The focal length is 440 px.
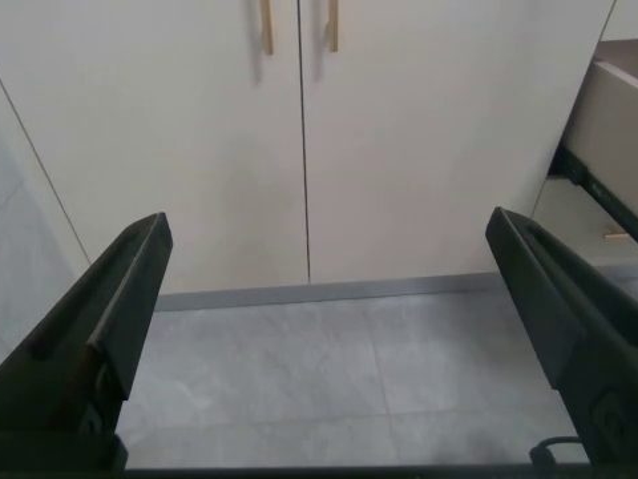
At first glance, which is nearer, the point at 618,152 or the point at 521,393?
the point at 618,152

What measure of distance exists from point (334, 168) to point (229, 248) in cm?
23.6

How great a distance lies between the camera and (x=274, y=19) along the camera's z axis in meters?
0.505

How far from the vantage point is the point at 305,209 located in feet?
2.320

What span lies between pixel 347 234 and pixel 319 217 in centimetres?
6.5

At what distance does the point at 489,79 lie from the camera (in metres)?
0.584

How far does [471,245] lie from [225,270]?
45.3 cm

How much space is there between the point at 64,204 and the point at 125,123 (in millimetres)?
184

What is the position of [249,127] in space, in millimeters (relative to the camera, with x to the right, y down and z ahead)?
(-98, -156, 595)

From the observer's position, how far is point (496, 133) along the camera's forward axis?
64.3cm

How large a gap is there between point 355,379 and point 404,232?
0.291 metres

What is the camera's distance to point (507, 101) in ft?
2.001

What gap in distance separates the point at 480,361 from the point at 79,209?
766mm

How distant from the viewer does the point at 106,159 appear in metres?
0.602

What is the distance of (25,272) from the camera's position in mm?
596

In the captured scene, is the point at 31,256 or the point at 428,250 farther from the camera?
the point at 428,250

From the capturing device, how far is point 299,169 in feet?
2.139

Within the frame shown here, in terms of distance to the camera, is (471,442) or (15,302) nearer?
(15,302)

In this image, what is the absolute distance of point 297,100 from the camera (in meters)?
0.575

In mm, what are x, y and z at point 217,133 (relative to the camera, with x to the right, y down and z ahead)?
(-143, -147, 595)

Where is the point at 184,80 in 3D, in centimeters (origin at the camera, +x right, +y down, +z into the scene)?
(-17.2, -20.2, 54.0)
